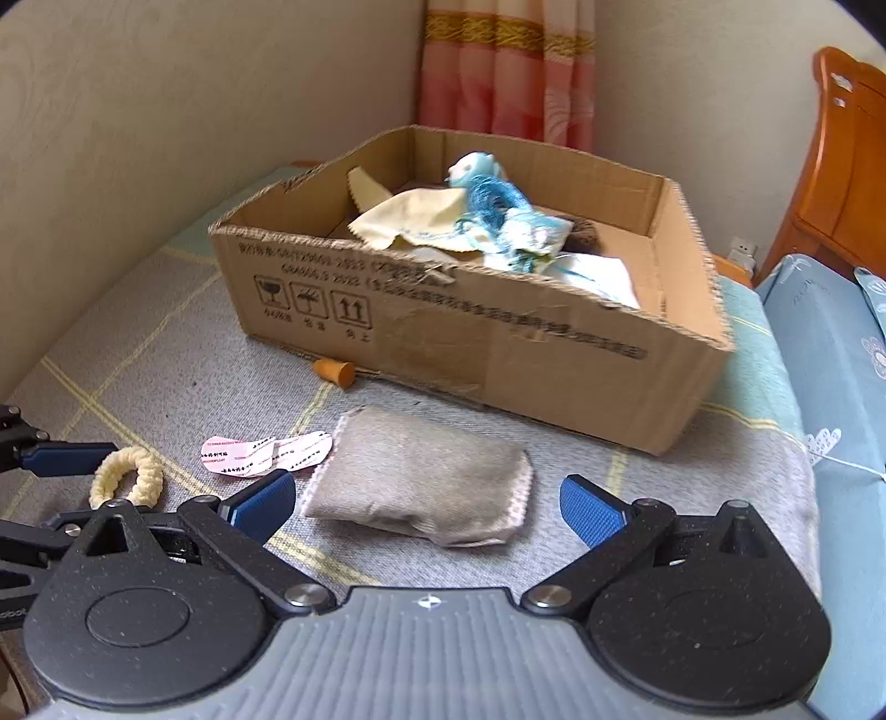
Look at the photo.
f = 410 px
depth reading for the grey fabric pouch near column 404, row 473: 16 cm
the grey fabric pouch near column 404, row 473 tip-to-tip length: 9 cm
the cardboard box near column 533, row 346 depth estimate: 16 cm
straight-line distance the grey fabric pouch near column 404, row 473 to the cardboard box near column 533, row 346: 7 cm
